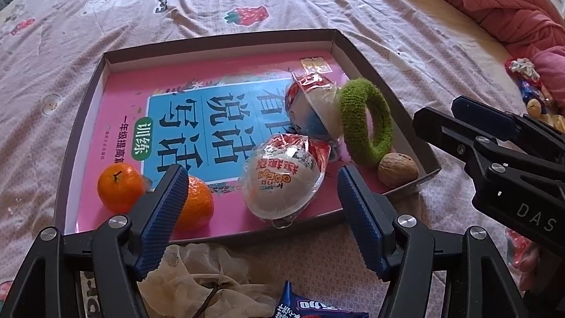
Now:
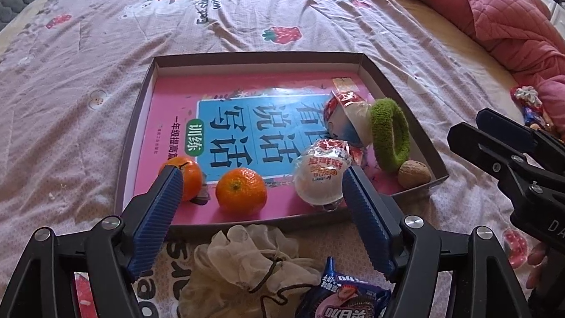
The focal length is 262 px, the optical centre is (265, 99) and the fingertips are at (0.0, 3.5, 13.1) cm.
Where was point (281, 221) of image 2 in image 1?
[230, 238]
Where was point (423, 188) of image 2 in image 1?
[411, 185]
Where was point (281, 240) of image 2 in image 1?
[226, 262]
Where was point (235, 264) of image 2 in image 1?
[169, 291]
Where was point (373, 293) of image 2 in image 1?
out of view
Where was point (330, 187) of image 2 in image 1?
[282, 198]
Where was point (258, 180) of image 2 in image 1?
[199, 189]
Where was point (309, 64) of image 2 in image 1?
[274, 45]
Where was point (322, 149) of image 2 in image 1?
[275, 148]
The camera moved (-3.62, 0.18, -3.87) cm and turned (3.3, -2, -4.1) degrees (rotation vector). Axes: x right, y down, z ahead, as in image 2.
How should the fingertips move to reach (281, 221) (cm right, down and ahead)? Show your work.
Match in image 1: (230, 238)
Lens distortion: too large to triangulate
Depth by eye ≈ 17.6 cm
Right of the camera ≈ 1.2 cm
Down from the camera ≈ 8.9 cm
Offset = (right, down, depth) - fingertips = (1.2, 8.9, 17.6) - (0.0, 3.5, 13.1) = (1.2, 5.4, 4.5) cm
Between the fingers? no
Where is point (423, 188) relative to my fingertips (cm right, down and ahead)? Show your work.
Match in image 1: (411, 185)
Lens distortion: too large to triangulate
Depth by eye ≈ 20.0 cm
Right of the camera ≈ 14.6 cm
Down from the camera ≈ 8.2 cm
Offset = (right, down, depth) - fingertips = (14.6, 8.2, 20.0) - (0.0, 3.5, 13.1) = (14.6, 4.7, 6.9) cm
Between the fingers? no
